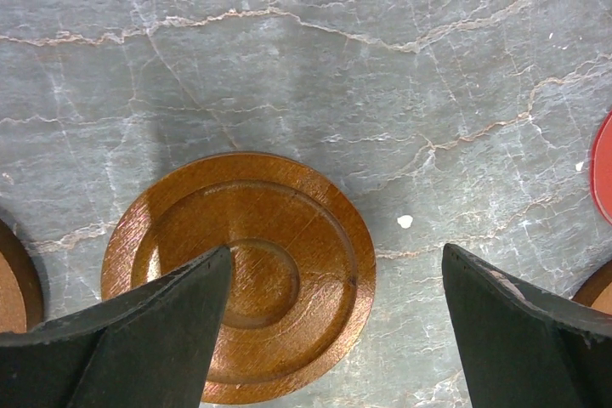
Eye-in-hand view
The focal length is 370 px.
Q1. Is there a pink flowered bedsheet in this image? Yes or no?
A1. No

